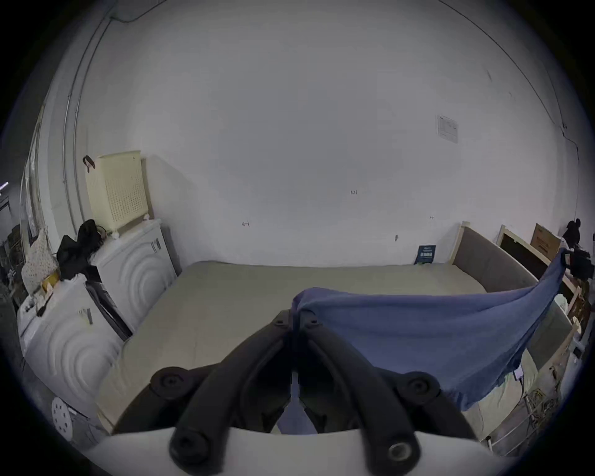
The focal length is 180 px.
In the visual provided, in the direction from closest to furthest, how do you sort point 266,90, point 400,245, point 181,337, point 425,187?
1. point 181,337
2. point 266,90
3. point 425,187
4. point 400,245

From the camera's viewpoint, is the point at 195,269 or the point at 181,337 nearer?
the point at 181,337

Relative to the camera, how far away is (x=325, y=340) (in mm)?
76

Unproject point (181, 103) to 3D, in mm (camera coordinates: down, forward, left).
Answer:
(-833, 704, 713)

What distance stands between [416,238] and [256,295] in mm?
1092

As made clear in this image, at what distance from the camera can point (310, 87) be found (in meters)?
0.701

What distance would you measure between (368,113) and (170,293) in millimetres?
1479

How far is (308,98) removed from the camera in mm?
731

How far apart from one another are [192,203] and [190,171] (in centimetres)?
20.3

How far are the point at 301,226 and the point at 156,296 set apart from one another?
1034 millimetres

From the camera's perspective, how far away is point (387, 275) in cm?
98.3

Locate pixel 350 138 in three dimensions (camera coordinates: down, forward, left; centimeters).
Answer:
(-53.5, 82.0, -28.1)

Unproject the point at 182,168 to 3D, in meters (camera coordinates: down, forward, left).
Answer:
(-0.442, 0.892, 0.724)

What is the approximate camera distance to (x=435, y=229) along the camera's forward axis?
40.05 inches

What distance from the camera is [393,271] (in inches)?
39.98

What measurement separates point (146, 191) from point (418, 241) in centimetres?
197.1

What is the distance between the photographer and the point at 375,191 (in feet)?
3.073

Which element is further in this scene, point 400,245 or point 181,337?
point 400,245

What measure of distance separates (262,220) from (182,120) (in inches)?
32.60

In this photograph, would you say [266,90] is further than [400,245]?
No

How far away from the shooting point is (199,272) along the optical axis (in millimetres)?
990

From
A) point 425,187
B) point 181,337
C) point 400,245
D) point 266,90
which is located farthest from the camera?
point 400,245

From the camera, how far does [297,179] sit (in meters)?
0.925
